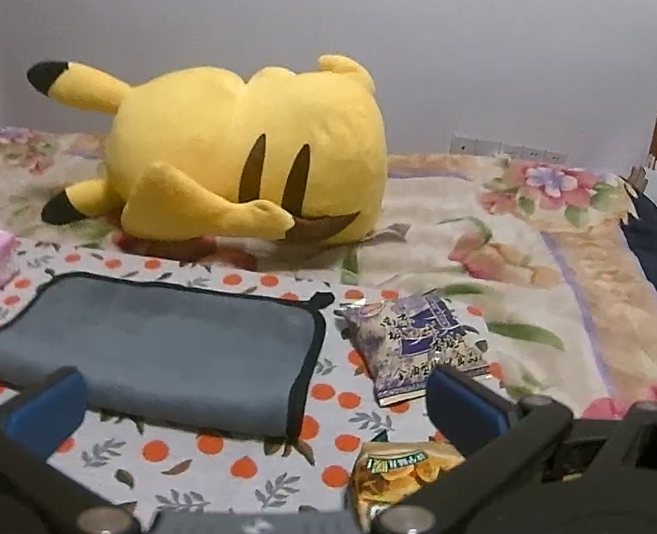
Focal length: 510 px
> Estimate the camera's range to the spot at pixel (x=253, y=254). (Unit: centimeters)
Approx. 65.8 cm.
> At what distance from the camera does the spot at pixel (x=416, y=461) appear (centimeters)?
Approx. 33.2 cm.
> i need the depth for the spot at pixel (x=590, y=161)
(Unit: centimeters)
Approx. 166.3 cm.
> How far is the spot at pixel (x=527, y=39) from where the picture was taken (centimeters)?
Approx. 147.8 cm.
